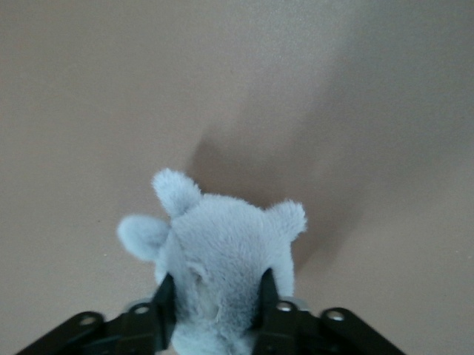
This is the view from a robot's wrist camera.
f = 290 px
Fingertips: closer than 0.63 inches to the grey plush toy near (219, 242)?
no
